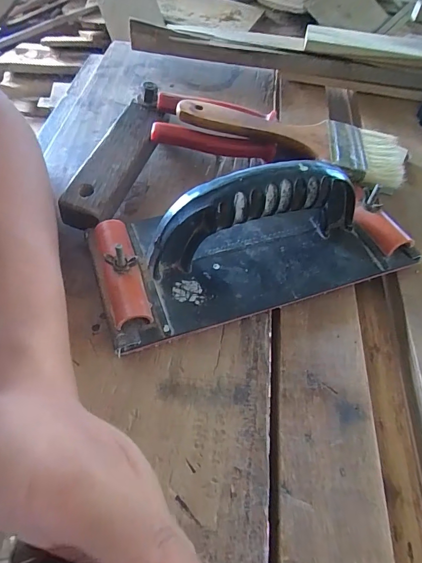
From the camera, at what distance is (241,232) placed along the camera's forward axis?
28.1cm

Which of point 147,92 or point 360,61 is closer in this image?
point 147,92

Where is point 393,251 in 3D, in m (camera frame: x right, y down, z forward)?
(0.130, -0.021, 0.275)

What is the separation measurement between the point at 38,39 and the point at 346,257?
2.389 meters

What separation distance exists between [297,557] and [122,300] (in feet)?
0.513

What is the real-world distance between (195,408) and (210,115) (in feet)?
0.740

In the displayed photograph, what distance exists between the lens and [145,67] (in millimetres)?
451

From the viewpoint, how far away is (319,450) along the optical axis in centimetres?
20.4

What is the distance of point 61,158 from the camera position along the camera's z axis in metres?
0.339

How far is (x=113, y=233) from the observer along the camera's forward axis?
0.259 metres

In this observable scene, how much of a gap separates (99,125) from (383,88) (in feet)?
1.027

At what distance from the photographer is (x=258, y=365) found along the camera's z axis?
9.10 inches

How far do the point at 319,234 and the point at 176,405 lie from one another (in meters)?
0.160

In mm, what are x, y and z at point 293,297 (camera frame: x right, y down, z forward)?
(55, 11, 255)

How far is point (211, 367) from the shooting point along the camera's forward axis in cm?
22.9

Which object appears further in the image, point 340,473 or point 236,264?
point 236,264

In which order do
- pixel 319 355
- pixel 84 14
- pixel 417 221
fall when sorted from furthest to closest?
1. pixel 84 14
2. pixel 417 221
3. pixel 319 355

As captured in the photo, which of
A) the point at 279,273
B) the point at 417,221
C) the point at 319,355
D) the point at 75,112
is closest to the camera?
the point at 319,355

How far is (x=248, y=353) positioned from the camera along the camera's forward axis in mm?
236

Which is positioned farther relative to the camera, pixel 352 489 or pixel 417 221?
pixel 417 221

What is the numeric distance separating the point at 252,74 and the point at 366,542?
0.445m

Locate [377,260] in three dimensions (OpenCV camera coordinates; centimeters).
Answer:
(11.9, -1.5, 27.5)

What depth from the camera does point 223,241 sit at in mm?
273
